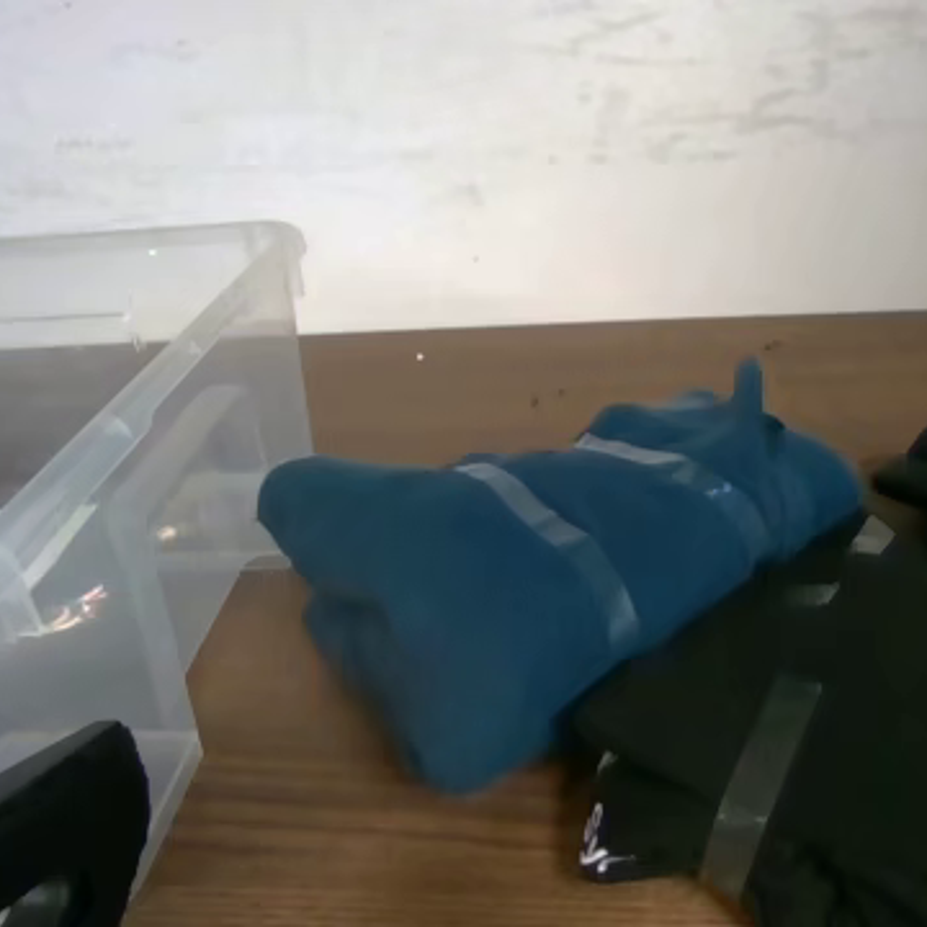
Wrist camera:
left or right of the jaws: the blue garment at pixel (505, 570)
=> left
What's the depth to the blue garment at pixel (505, 570)? (Unit: metres)
=> 0.263 m
Compute the distance along the gripper's forward axis from the finger tips to the container at pixel (88, 351). (Unit: metres)
=> 0.303 m
